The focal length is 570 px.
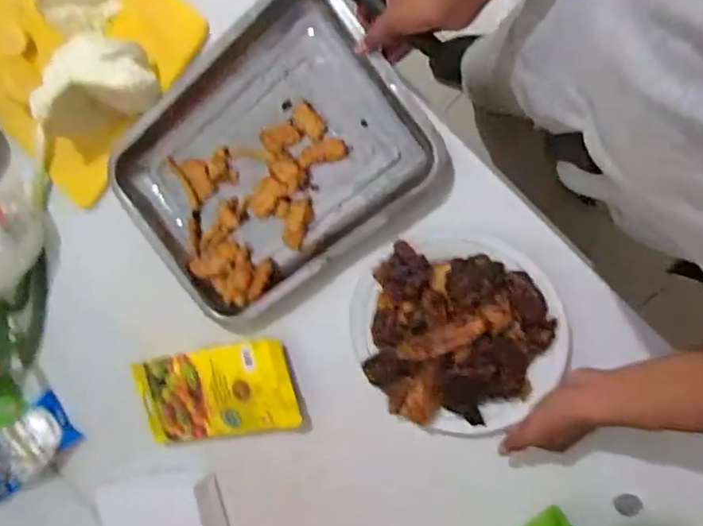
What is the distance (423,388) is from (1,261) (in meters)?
0.54

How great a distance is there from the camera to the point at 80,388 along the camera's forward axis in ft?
2.60

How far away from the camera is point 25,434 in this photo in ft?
2.49

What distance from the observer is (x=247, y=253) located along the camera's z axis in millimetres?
671

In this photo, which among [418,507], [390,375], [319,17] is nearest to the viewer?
[319,17]

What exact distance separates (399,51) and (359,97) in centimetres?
7.3

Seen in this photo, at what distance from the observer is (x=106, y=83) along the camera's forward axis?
57.4cm

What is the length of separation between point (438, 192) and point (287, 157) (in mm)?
171

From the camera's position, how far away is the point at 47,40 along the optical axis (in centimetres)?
66.7

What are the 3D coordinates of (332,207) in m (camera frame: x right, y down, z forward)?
(-0.021, -0.063, 0.642)

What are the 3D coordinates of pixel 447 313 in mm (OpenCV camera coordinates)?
(95, 50, 576)

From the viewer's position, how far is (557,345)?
58.0 centimetres

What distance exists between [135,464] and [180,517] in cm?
9.4

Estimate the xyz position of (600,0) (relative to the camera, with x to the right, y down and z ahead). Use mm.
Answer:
(145, -154, 336)

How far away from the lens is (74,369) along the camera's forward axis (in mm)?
793

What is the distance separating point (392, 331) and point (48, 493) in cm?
57.9

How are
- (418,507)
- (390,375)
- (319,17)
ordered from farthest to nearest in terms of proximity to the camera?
(418,507), (390,375), (319,17)

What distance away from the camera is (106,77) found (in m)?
0.57

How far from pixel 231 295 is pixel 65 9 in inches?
15.16

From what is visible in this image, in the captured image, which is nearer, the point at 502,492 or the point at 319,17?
the point at 319,17

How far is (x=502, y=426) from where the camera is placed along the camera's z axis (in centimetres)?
61.5

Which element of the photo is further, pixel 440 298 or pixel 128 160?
pixel 128 160

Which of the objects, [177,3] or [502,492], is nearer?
[177,3]
